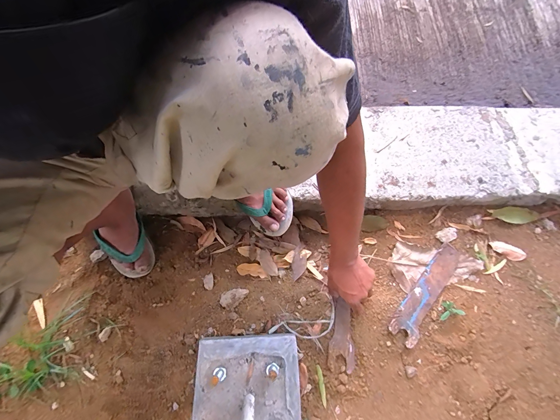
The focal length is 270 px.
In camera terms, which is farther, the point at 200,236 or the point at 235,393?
the point at 200,236

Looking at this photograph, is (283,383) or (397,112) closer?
(283,383)

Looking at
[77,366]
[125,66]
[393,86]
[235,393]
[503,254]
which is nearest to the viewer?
[125,66]

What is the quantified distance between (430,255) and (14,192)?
0.73m

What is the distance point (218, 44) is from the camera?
0.15 meters

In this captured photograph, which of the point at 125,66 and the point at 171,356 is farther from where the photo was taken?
the point at 171,356

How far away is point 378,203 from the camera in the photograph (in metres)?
0.61

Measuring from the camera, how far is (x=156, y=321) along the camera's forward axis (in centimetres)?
60.4

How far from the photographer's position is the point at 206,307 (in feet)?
2.00

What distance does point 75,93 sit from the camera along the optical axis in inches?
6.44

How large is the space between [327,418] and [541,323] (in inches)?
19.59

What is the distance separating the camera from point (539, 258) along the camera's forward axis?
0.61 meters

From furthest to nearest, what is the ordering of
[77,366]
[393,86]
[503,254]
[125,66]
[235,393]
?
[393,86], [503,254], [77,366], [235,393], [125,66]

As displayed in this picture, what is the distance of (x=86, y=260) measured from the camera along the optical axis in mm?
607

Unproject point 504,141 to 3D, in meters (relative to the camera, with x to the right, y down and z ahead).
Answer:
(0.548, -0.167, 0.653)

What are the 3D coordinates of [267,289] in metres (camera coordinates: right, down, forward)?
(-0.029, 0.187, 0.632)

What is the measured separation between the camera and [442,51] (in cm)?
81.7

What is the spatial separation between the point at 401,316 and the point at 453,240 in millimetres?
221

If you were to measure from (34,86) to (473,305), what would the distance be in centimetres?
76.8

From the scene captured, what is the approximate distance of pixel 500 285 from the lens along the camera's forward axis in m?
0.60

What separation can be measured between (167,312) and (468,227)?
2.404 feet

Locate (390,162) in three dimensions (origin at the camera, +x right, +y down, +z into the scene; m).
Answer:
(0.256, -0.111, 0.622)

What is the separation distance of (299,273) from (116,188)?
417 millimetres
